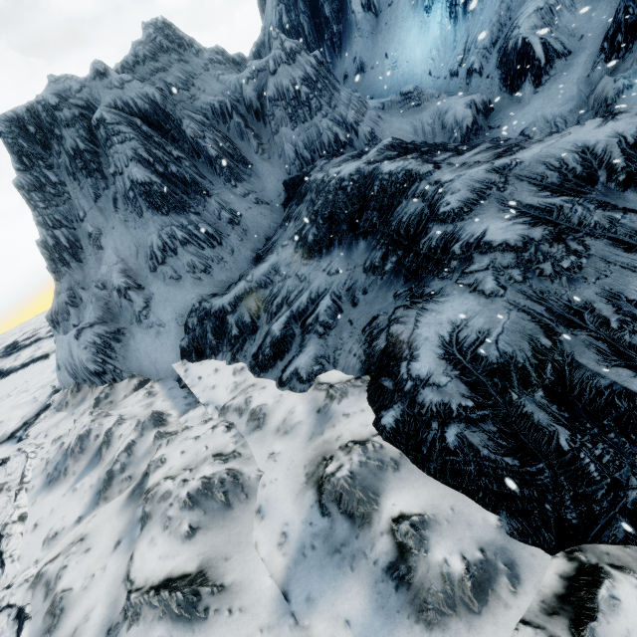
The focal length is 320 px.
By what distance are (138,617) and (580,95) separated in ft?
63.6

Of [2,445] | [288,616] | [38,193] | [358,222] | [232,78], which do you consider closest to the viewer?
[288,616]

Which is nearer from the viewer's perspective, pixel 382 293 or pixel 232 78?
pixel 382 293

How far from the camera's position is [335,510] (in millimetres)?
5312

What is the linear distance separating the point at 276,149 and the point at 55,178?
10624mm

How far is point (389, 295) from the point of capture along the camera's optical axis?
788cm

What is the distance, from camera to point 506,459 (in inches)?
176

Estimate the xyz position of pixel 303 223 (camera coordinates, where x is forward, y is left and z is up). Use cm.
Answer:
(1190, 58, 355)

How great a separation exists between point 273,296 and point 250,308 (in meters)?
1.00

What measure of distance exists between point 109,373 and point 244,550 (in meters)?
9.91

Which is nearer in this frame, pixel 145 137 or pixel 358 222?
pixel 358 222

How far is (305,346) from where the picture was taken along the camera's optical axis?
28.8ft

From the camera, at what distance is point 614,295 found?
486 cm

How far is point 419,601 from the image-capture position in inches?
163

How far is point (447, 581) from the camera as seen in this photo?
4113mm

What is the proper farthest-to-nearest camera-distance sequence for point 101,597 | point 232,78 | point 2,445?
point 232,78 → point 2,445 → point 101,597

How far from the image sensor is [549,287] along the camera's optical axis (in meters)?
5.33

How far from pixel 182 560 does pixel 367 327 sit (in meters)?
5.85

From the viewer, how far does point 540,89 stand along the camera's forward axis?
520 inches

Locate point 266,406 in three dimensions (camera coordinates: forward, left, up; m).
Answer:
(8.05, 1.32, -2.23)

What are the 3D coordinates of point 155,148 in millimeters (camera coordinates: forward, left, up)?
(14188, 7249, 7559)

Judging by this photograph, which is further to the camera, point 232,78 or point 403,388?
point 232,78

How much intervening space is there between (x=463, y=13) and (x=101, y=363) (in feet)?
81.2
